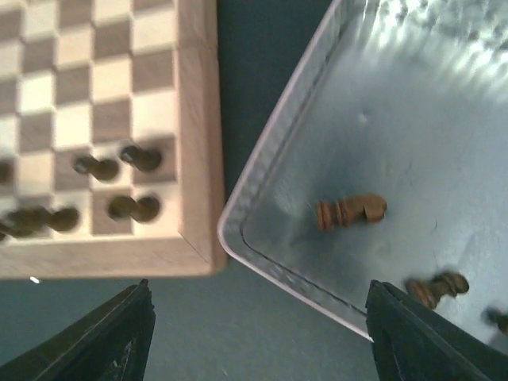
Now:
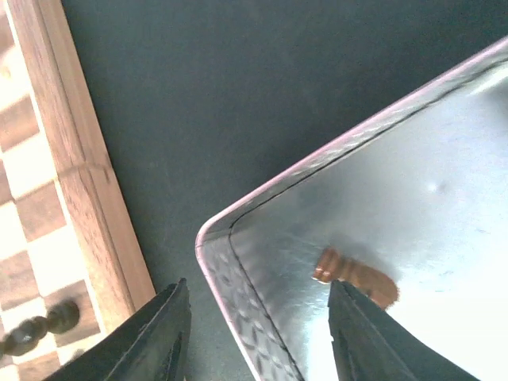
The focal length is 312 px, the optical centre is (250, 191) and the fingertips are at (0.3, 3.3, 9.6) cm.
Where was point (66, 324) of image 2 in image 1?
[149, 163]
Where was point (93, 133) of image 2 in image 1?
[213, 22]
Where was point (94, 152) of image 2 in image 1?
[211, 38]
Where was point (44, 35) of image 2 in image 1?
out of view
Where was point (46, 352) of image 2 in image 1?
[122, 184]
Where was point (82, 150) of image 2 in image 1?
[207, 30]
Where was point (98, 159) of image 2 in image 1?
[212, 45]
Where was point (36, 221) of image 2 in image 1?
[146, 76]
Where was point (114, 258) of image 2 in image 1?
[207, 125]
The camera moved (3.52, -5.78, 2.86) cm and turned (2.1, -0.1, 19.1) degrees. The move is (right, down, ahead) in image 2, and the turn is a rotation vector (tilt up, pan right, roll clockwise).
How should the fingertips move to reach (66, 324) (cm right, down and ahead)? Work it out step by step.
Same point in image 1: (149, 163)
Lens distortion: small
With the camera's turn undone = (149, 163) rotated by (-2.1, 0.1, -19.1) degrees = (148, 209)
Shift in y = 209 - 324 = -115 px
Pixels from centre = 209 - 191 = 18 px
Depth = (focal length · move down - pixels from centre · move ahead) / shift = (312 · (-5.78) - 18 · 2.86) / (-115) = (-1803.36 - 51.48) / (-115) = -1854.84 / (-115) = 16.1 cm
Right of the camera ≈ -9.7 cm
Down from the camera ≈ 7.0 cm
Offset = (right, down, depth) - fingertips = (-9.7, 7.0, 16.1) - (0.3, 3.3, 9.6) = (-10.0, 3.7, 6.5) cm
Between the fingers? no
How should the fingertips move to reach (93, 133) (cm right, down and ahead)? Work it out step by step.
Same point in image 1: (213, 22)
Lens distortion: small
With the camera's turn undone = (213, 22) rotated by (-2.1, 0.1, -19.1) degrees = (164, 57)
Shift in y = 57 - 133 = -76 px
Pixels from centre = 57 - 191 = -134 px
Depth = (focal length · move down - pixels from centre · move ahead) / shift = (312 · (-5.78) - (-134) · 2.86) / (-76) = (-1803.36 - (-383.24)) / (-76) = -1420.12 / (-76) = 18.7 cm
Right of the camera = (x - centre x) · depth / focal length = (93 - 250) · 18.7 / 312 = -9.4 cm
Down from the camera = (y - centre y) · depth / focal length = (133 - 191) · 18.7 / 312 = -3.5 cm
Offset = (right, down, depth) - fingertips = (-9.4, -3.5, 18.7) - (0.3, 3.3, 9.6) = (-9.7, -6.8, 9.1) cm
Between the fingers? no
